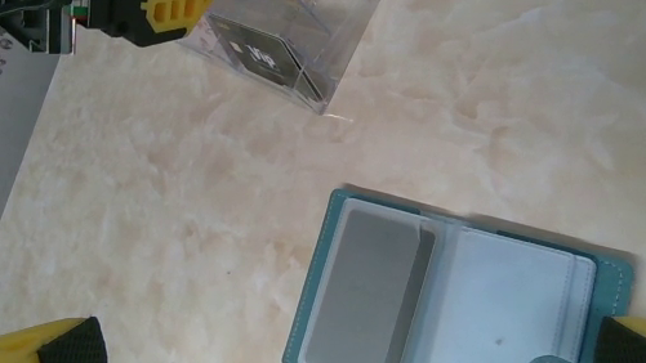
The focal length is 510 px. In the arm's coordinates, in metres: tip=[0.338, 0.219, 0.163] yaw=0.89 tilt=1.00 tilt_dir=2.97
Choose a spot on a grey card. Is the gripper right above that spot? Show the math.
Grey card: at (368, 308)
Spot straight below the gripper: (568, 347)
Error right in the picture ~ -0.095 m
Error up in the picture ~ 0.019 m
Picture right, in the arm's axes = (cos(yaw), sin(yaw)) = (cos(0.89), sin(0.89)) = (0.629, 0.777)
Picture up, in the arm's axes = (-sin(yaw), cos(yaw)) = (-0.777, 0.629)
Move = error right * picture right + error up * picture up = -0.095 * (0.629, 0.777) + 0.019 * (-0.777, 0.629) = (-0.075, -0.062) m
New position = tip + move = (0.338, 0.219) + (-0.075, -0.062) = (0.263, 0.157) m
Distance to move = sqrt((-0.075)**2 + (-0.062)**2) = 0.097 m
Lined up (within 0.02 m)? 0.097 >= 0.02, so no
